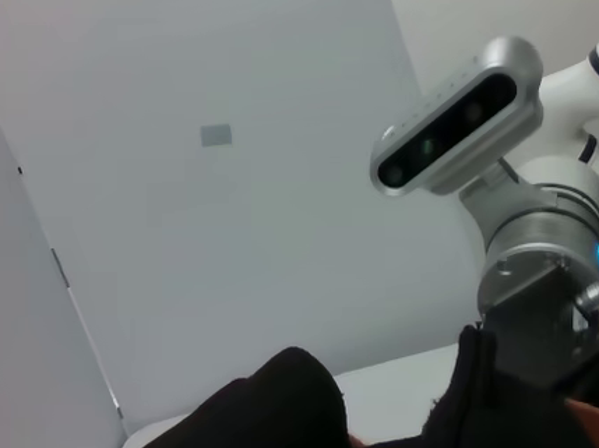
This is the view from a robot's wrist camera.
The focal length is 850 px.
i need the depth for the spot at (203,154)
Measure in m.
The depth is 0.869 m.
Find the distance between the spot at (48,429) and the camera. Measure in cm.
That's 79.1 cm.
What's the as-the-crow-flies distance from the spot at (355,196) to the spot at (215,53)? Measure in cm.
I'd say 20.1 cm.
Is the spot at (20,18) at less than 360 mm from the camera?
No
